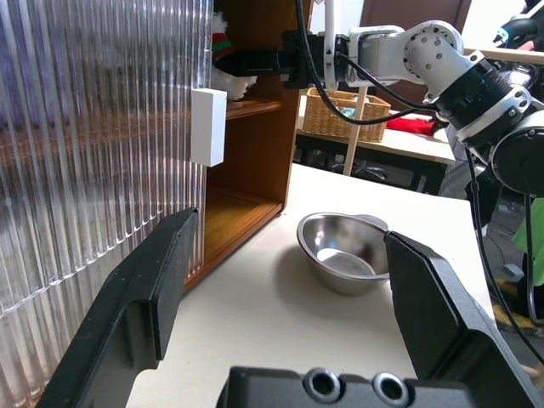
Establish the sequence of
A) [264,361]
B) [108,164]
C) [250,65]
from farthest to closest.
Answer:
[250,65], [264,361], [108,164]

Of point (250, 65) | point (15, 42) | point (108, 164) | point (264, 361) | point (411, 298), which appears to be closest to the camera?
point (411, 298)

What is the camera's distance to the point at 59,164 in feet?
0.502

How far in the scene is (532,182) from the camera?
0.962 ft

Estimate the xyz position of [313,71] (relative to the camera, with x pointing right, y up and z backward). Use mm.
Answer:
(40, 131, -328)

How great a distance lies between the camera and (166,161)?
222mm

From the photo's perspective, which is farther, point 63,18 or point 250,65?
point 250,65

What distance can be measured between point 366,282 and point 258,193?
237mm

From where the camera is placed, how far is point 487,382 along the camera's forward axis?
0.065 metres

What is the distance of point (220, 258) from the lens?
37.0 cm

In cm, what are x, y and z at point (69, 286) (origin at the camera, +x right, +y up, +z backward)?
(-10.8, -4.3, -17.8)

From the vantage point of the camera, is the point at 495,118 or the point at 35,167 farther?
the point at 495,118

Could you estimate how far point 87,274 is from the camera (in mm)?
188

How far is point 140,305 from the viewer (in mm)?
67

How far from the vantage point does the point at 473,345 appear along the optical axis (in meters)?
0.067

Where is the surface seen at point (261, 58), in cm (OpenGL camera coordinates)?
(-1.2, 15.5, -35.2)

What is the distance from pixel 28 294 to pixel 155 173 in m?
0.095

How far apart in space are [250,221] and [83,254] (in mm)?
272

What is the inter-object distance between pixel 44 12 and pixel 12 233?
9.1 centimetres

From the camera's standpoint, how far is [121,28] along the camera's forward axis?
0.538 feet

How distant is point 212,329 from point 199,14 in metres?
0.246
